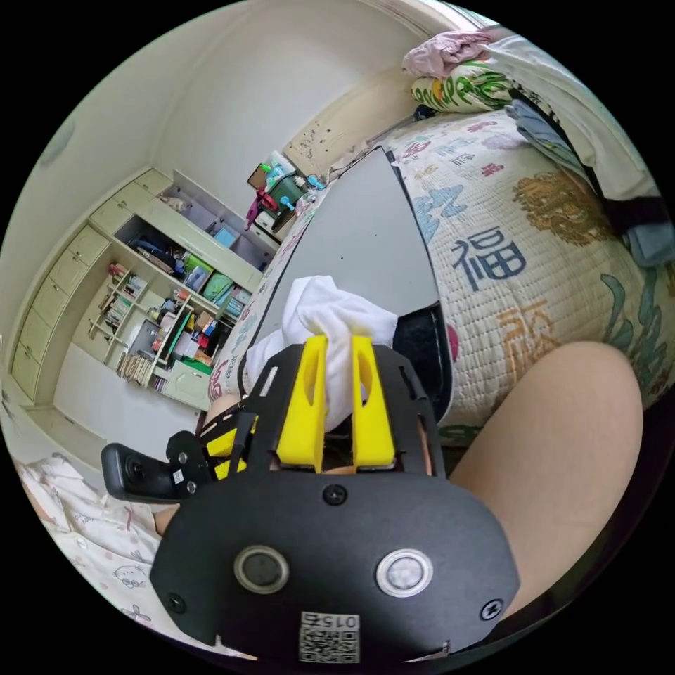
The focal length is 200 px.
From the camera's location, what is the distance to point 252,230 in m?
2.884

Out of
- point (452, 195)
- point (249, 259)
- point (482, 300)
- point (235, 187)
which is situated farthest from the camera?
point (249, 259)

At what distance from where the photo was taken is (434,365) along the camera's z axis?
21.7 centimetres

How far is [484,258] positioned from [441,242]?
8.7 cm

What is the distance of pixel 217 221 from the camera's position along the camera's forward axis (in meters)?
3.180

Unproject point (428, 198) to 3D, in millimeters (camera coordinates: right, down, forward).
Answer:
(237, -358, 375)

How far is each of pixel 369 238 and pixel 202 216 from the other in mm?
4404

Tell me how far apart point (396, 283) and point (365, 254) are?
149 mm

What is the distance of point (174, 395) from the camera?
8.011ft

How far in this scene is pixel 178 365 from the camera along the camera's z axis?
2.602 metres

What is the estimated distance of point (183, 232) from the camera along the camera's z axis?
260.7 centimetres

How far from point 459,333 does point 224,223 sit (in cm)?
459.4

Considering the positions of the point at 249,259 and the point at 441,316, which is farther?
the point at 249,259

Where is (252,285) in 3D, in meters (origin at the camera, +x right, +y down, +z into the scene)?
(-1.579, -1.139, 3.589)

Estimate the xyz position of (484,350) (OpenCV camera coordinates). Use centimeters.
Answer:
(17.8, 0.8, 19.0)

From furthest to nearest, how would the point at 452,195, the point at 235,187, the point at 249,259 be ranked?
the point at 249,259
the point at 235,187
the point at 452,195

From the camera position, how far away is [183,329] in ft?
9.729

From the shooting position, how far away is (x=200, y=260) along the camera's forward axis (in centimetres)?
291.1

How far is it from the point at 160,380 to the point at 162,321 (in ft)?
3.108

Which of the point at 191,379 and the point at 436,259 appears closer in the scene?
the point at 436,259

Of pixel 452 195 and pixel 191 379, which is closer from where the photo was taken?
pixel 452 195

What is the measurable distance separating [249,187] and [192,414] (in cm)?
420.1

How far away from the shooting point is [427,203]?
0.366 m
